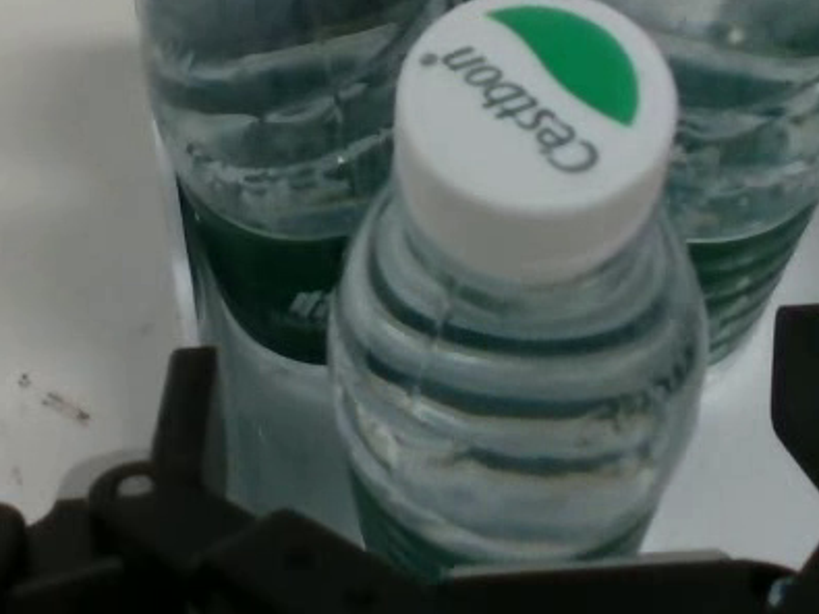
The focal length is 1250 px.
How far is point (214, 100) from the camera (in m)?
0.22
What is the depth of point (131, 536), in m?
0.13
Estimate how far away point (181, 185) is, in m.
0.26
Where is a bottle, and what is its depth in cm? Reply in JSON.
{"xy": [521, 328], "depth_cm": 16.0}
